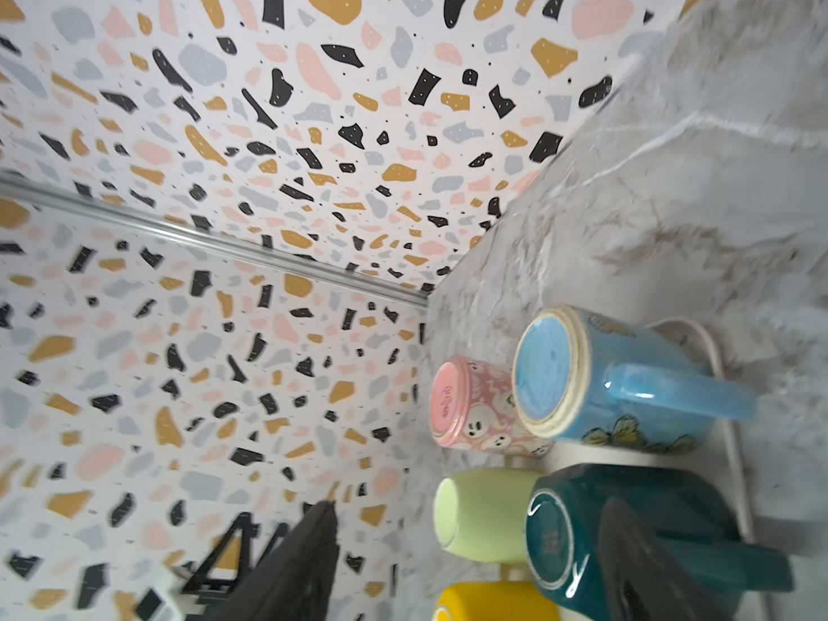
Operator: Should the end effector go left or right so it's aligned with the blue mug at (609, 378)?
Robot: Right.
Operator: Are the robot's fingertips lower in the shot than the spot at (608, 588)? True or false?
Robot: False.
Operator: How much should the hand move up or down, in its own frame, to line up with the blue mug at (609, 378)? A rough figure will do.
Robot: Down: 4cm.
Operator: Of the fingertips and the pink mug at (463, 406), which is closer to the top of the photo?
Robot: The pink mug at (463, 406).
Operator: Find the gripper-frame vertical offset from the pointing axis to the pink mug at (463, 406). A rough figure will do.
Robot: Down: 15cm.
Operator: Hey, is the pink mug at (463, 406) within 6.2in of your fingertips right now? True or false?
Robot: False.
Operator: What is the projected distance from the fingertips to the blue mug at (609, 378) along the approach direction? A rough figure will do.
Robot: 11cm.
